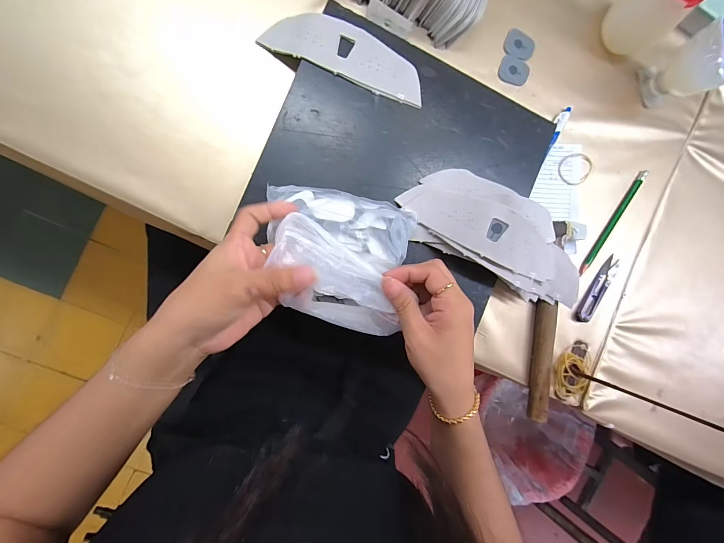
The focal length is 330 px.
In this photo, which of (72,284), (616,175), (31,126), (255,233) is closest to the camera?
(255,233)

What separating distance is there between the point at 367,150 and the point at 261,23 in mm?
180

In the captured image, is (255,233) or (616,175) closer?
(255,233)

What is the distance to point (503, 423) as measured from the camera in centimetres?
97.5

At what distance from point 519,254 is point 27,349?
131.6 cm

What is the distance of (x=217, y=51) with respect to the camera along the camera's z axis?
14.24 inches

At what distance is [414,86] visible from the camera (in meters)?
0.372

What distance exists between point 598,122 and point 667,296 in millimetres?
262

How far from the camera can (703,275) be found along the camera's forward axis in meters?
0.480

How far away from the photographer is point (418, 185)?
0.376 meters

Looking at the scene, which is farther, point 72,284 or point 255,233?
point 72,284

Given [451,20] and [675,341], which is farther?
[675,341]

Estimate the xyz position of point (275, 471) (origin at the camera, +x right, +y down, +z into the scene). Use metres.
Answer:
(-0.057, 0.132, 0.220)

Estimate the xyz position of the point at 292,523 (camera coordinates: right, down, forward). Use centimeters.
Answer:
(-4.1, 15.1, 20.0)

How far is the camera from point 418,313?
278 millimetres

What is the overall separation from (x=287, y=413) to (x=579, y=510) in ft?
4.272

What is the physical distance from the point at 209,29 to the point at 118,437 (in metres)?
0.400

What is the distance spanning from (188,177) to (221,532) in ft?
1.079

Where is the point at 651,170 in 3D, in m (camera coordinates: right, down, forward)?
(0.394, -0.137, 0.455)

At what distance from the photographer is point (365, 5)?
383mm

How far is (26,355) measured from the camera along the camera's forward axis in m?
0.960

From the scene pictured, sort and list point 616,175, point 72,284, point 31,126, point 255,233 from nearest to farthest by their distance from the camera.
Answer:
point 255,233
point 31,126
point 616,175
point 72,284

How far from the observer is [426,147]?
1.257ft
